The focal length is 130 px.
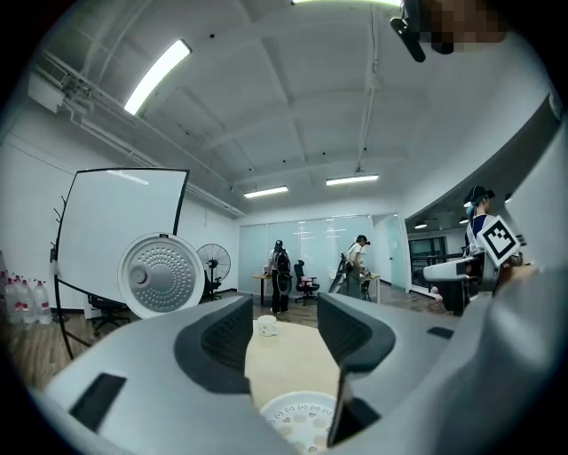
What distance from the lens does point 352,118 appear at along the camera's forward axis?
211.0 centimetres

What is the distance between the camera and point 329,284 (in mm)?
3529

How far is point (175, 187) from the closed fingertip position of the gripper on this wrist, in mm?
954

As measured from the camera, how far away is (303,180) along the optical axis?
4.18m

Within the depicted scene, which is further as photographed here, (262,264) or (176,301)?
(262,264)

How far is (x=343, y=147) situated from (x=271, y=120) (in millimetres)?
1904

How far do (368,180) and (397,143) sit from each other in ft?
5.06

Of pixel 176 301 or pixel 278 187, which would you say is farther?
pixel 278 187

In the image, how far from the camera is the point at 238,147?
292.6 centimetres

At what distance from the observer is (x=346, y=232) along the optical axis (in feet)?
12.35

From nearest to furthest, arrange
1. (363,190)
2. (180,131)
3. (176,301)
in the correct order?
(176,301)
(180,131)
(363,190)

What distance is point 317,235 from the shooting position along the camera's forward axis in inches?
157.77

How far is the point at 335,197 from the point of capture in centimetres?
412.2

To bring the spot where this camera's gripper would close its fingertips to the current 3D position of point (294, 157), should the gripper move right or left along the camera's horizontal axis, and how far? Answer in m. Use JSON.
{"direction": "right", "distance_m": 0.258}

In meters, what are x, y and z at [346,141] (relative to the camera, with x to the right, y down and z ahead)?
(1.506, -2.142, 2.728)

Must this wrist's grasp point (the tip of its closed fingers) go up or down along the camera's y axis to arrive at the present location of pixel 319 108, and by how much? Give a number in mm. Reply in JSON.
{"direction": "up", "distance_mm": 2370}

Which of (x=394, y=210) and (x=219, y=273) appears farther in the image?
(x=394, y=210)

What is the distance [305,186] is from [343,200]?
4.453 feet

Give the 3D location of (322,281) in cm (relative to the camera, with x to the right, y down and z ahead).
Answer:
(109.3, 147.2, 361.5)

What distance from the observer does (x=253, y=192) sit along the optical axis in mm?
3403

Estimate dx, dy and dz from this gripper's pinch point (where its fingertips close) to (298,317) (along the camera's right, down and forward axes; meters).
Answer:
(0.272, 1.675, 2.240)

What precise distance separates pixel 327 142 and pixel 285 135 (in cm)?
104.4

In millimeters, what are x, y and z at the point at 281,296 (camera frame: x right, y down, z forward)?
(-58, 1454, 2747)

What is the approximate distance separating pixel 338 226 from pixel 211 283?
3.68m

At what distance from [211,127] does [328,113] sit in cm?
246.4

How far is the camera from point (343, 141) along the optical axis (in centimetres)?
273.9

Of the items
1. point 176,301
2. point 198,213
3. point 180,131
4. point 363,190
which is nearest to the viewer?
point 176,301
